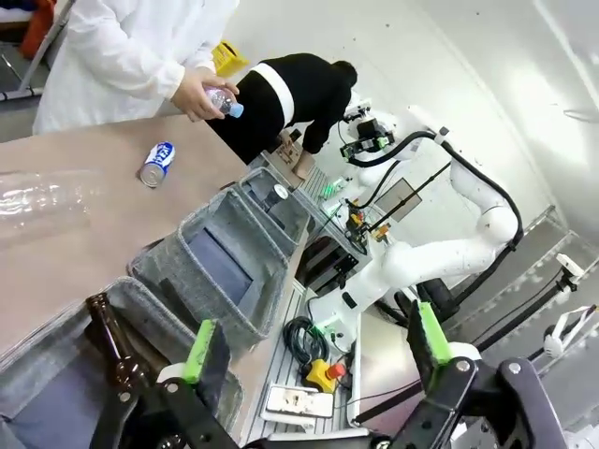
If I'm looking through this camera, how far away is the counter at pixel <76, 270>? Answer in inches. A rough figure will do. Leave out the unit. 16
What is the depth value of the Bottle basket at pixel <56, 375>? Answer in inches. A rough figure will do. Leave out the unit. 11
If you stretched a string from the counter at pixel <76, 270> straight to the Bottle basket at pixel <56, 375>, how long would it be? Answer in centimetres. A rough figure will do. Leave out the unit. 16
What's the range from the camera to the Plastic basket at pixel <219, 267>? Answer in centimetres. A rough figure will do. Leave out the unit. 67
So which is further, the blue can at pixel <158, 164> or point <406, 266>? point <406, 266>
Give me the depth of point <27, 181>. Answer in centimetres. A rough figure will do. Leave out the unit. 40
